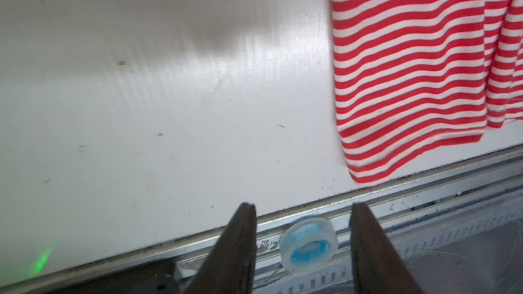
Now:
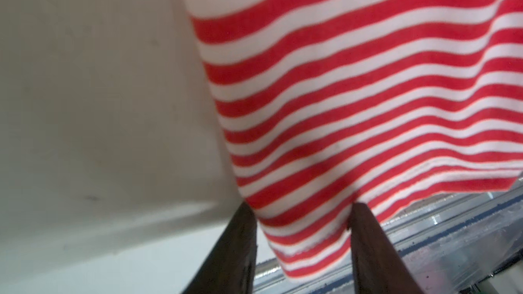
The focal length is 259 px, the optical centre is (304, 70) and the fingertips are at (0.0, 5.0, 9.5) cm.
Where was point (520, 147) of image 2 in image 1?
[478, 112]
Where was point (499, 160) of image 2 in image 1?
[468, 122]
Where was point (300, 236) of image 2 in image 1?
[366, 155]
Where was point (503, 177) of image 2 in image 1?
[473, 137]
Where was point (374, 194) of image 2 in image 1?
[402, 142]
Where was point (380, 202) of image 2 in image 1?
[406, 148]
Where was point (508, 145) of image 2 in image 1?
[468, 114]
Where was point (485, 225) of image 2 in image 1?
[496, 207]
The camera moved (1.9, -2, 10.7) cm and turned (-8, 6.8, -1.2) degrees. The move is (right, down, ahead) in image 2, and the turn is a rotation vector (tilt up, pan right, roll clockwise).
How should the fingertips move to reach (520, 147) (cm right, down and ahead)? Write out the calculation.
In image 1: (478, 112)
Lens distortion: small
With the camera's turn undone = (478, 112) rotated by (8, -6.8, 1.2) degrees = (434, 77)
Disparity in x = 434 - 520 = -86 px
Pixels from centre = 434 - 304 = 130 px
Depth = (focal length * move right - pixels from centre * move ahead) / disparity = (259 * 1.9 - 130 * 10.7) / (-86) = (492.1 - 1391) / (-86) = -898.9 / (-86) = 10.5 cm
Right of the camera ≈ 8.8 cm
Down from the camera ≈ 2.9 cm
From the fingertips = (right, down, depth) - fingertips = (8.8, 2.9, 10.5) - (0.0, 5.0, 9.5) = (8.8, -2.1, 1.0) cm
Would the fingertips close on that exact spot? no
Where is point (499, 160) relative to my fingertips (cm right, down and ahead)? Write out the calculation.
In image 1: (468, 122)
Lens distortion: small
With the camera's turn undone = (468, 122) rotated by (8, -6.8, 1.2) degrees = (425, 86)
Disparity in x = 425 - 499 = -74 px
Pixels from centre = 425 - 304 = 121 px
Depth = (focal length * move right - pixels from centre * move ahead) / disparity = (259 * 1.9 - 121 * 10.7) / (-74) = (492.1 - 1294.7) / (-74) = -802.6 / (-74) = 10.8 cm
Right of the camera ≈ 8.2 cm
Down from the camera ≈ 3.5 cm
From the fingertips = (right, down, depth) - fingertips = (8.2, 3.5, 10.8) - (0.0, 5.0, 9.5) = (8.2, -1.5, 1.3) cm
Would the fingertips close on that exact spot? no
